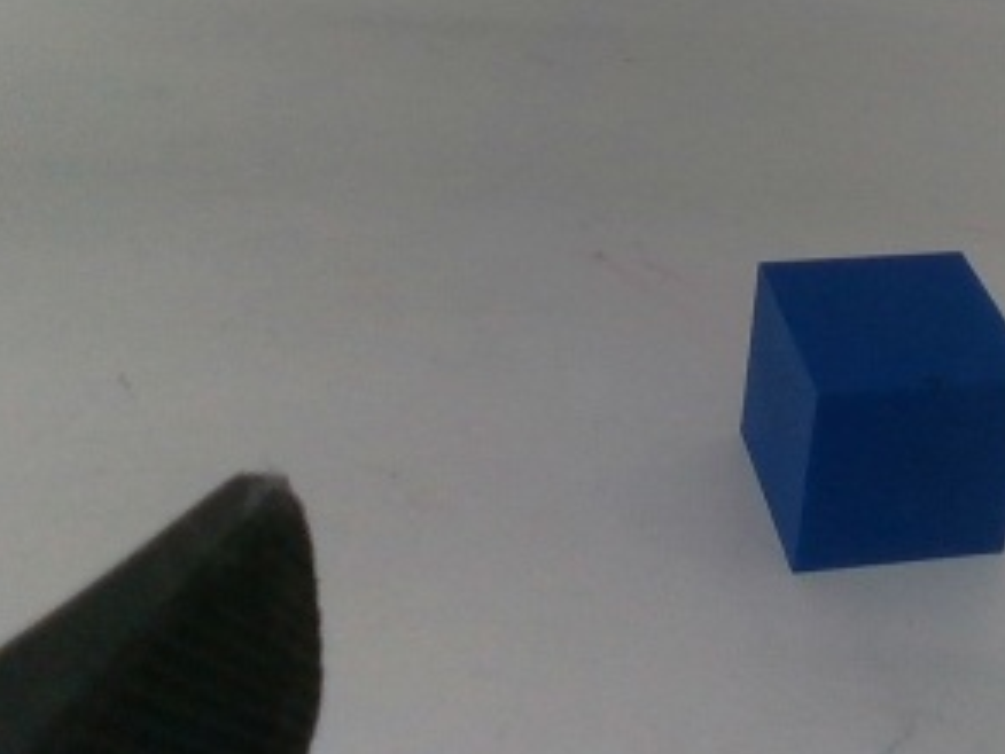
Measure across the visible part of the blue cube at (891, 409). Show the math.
Real size ≈ 6.9 cm
Endpoints: (883, 255), (900, 561)
Apparent size = √((900 − 883)² + (561 − 255)²) = 306 px
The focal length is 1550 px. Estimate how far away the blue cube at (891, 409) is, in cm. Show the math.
Depth = focal length × real size ÷ apparent size = 1550 × 6.9 ÷ 306 = 35.0 cm
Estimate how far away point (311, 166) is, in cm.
47.8
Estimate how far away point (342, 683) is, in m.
0.310
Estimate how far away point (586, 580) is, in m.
0.341
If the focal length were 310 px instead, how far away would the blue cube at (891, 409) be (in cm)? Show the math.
Depth = focal length × real size ÷ apparent size = 310 × 6.9 ÷ 306 = 7.0 cm
